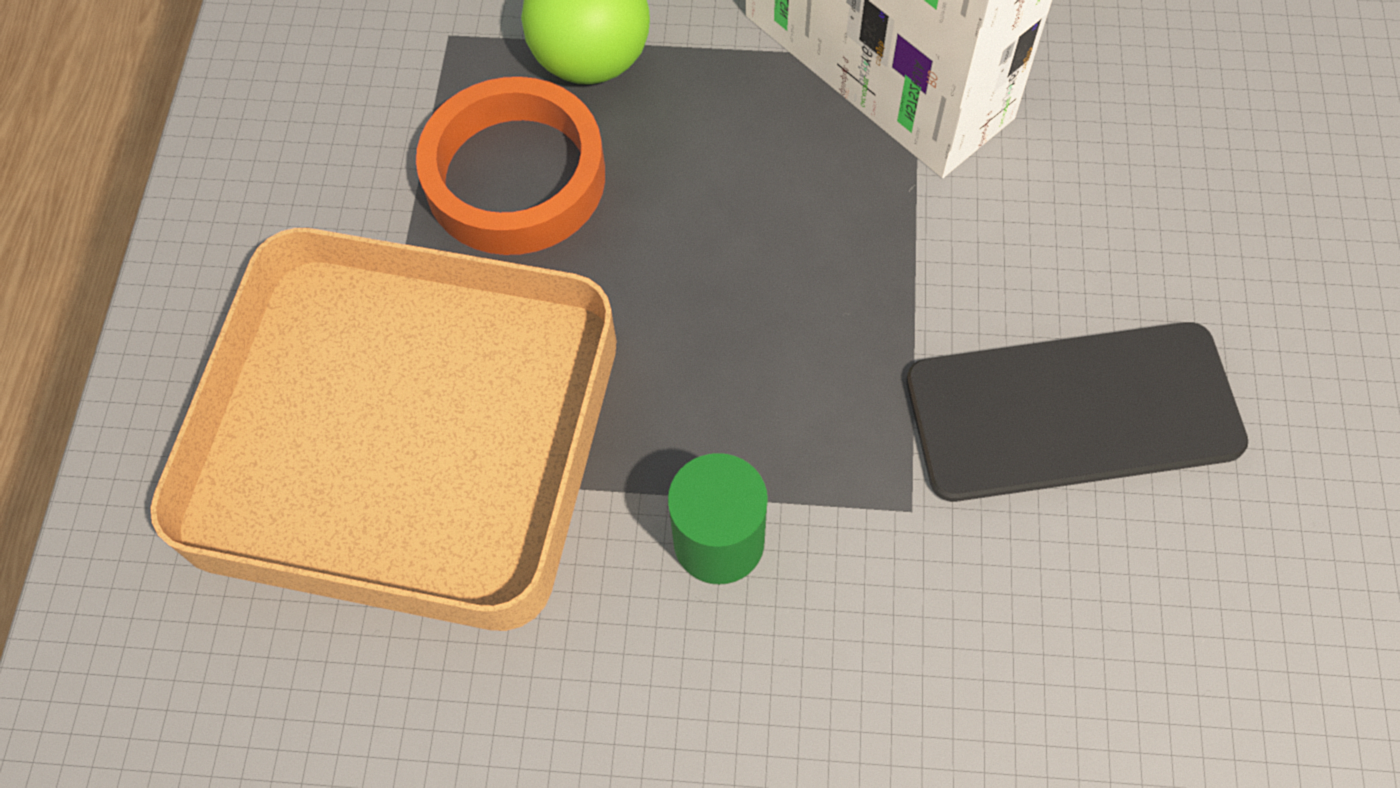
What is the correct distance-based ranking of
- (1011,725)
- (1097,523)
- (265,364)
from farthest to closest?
(265,364)
(1097,523)
(1011,725)

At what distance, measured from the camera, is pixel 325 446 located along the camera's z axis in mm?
642

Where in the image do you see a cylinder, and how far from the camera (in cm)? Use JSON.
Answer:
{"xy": [718, 518], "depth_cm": 56.7}

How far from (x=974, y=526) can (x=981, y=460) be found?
3.1 cm

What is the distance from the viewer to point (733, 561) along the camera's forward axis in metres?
0.583

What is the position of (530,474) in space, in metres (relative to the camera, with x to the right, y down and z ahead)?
(-0.081, 0.039, 0.634)

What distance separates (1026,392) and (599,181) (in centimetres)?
24.4

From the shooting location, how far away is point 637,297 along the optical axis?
26.66 inches

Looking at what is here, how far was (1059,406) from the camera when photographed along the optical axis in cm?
63.7

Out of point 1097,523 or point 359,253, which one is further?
point 359,253

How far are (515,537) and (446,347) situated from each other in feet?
0.357

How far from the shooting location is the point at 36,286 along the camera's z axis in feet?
5.598

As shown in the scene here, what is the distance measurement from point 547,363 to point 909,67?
9.21 inches

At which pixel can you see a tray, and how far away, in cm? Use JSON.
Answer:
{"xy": [392, 428], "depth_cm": 64.6}

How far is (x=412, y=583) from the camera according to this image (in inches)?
24.08

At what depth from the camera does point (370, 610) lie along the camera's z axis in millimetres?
610

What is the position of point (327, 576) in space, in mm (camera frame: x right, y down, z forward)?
(-165, 81, 583)

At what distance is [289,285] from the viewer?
0.682 metres

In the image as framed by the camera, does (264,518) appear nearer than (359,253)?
Yes
